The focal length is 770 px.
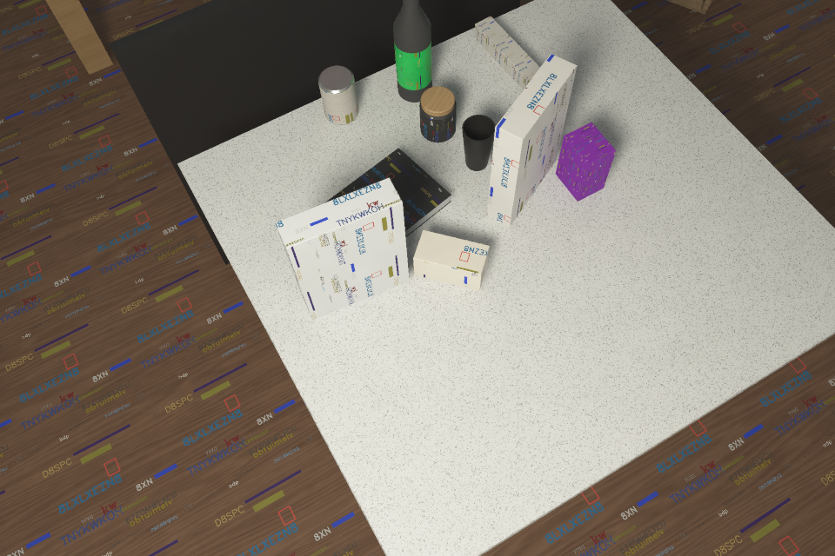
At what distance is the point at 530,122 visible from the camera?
51.09 inches

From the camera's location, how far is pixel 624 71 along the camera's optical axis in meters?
1.708

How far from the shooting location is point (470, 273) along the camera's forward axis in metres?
1.415

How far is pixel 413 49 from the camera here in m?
1.543

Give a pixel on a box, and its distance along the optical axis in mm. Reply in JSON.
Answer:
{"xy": [450, 260], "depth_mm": 1424}

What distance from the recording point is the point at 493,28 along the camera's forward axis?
1.721 metres

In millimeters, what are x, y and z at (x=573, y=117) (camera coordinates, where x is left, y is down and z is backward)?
(-335, -344, -1654)

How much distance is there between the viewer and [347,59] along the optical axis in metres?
2.032

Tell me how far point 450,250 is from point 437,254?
0.083 feet

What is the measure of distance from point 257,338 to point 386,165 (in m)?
0.995

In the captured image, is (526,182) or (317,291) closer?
(317,291)

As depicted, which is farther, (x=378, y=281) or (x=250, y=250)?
(x=250, y=250)

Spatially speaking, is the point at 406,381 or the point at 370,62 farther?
the point at 370,62

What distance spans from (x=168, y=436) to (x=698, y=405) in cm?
152.4

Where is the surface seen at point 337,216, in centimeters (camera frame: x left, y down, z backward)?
(12.7, -9.8, -123.1)

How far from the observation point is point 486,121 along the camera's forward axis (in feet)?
5.011

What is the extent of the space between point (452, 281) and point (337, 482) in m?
0.946

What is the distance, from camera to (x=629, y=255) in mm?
1496
